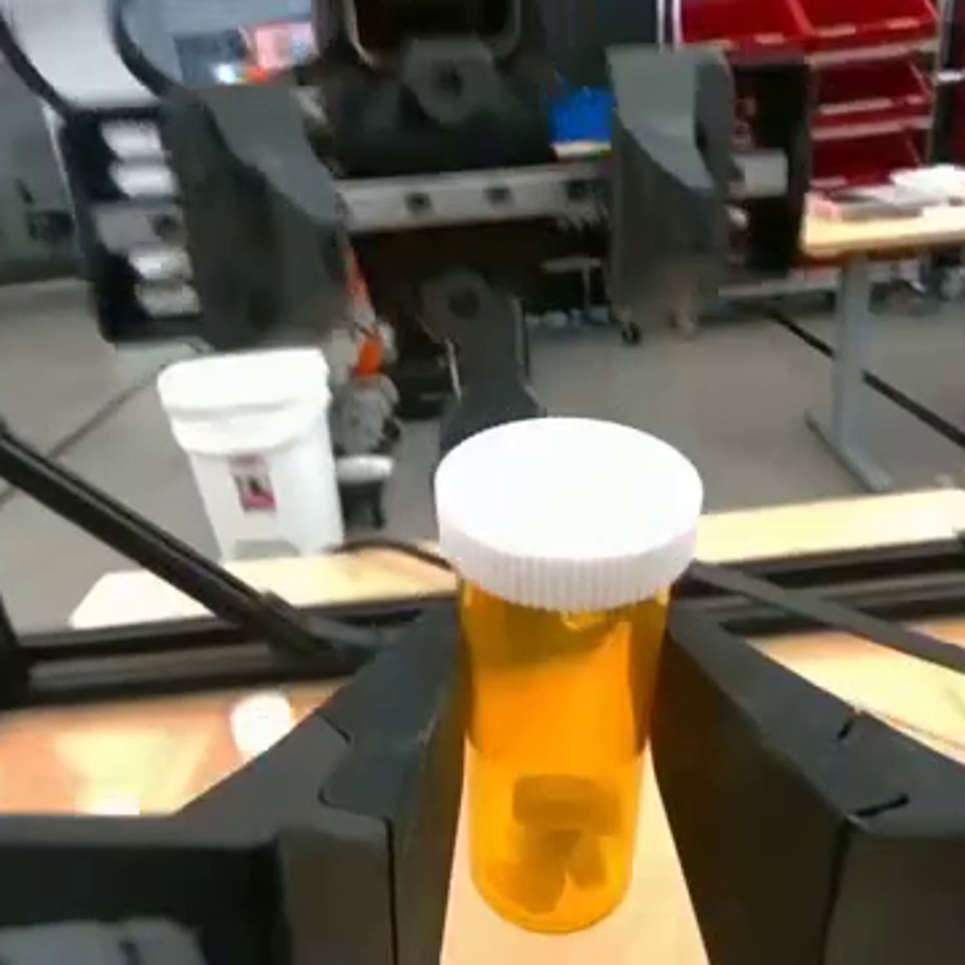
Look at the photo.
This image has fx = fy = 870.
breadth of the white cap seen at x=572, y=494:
2.5 cm
